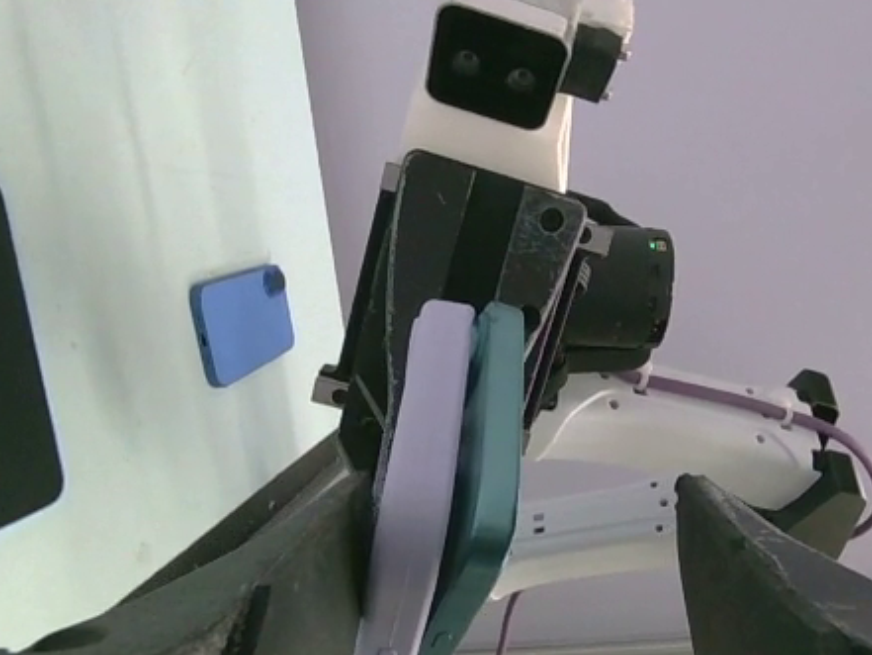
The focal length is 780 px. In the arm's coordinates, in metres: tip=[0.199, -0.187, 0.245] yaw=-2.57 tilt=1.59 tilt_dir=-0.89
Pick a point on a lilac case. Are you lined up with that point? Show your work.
Lilac case: at (416, 497)
Going straight down, the gripper lands: left of the image
Error right in the image: about -0.015 m, after correcting for the viewing angle (in raw pixels, the point is right of the landing spot)
Error up in the image: about -0.013 m
Image right, in the arm's axes = (cos(yaw), sin(yaw)) = (cos(-2.57), sin(-2.57)) = (-0.841, -0.541)
Image up, in the arm's axes = (-sin(yaw), cos(yaw)) = (0.541, -0.841)
Move = error right * image right + error up * image up = -0.015 * (-0.841, -0.541) + (-0.013) * (0.541, -0.841) = (0.006, 0.019) m
Goal = tip + move = (0.199, -0.187) + (0.006, 0.019) = (0.205, -0.168) m
Length of the move = sqrt(0.006^2 + 0.019^2) = 0.01992 m
Lined up (within 0.02 m)? 0.01992 < 0.02, so yes
